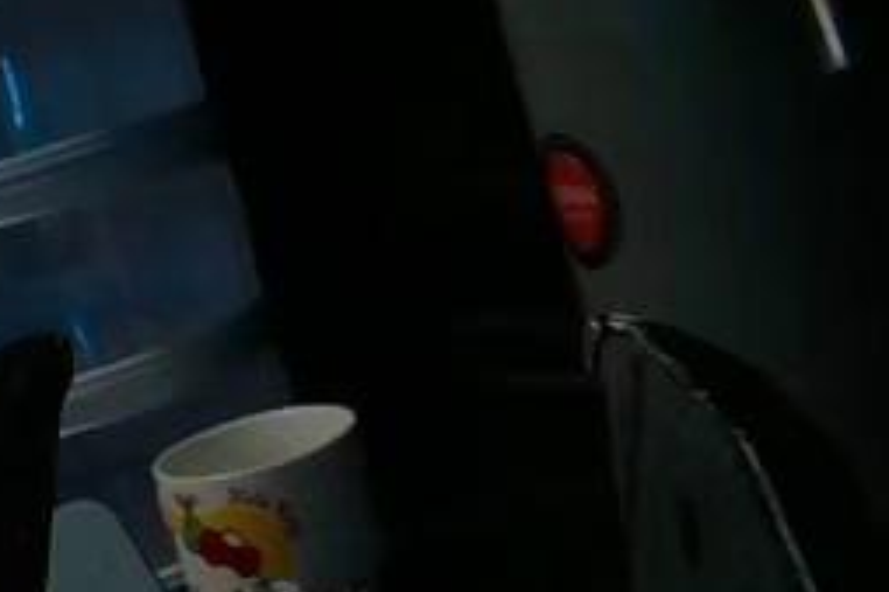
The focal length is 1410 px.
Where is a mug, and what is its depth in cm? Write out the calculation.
Location: (264, 499)
Opposite edges: (168, 530), (366, 484)
Span in the image = sqrt((366 - 168)**2 + (530 - 484)**2) = 203 px
Real span ~ 8.0 cm
Distance = focal length * real span / span in the image = 1410 * 8.0 / 203 = 55.6 cm
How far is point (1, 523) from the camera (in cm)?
8.4
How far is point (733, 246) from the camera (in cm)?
44.2
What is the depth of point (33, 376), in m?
0.094
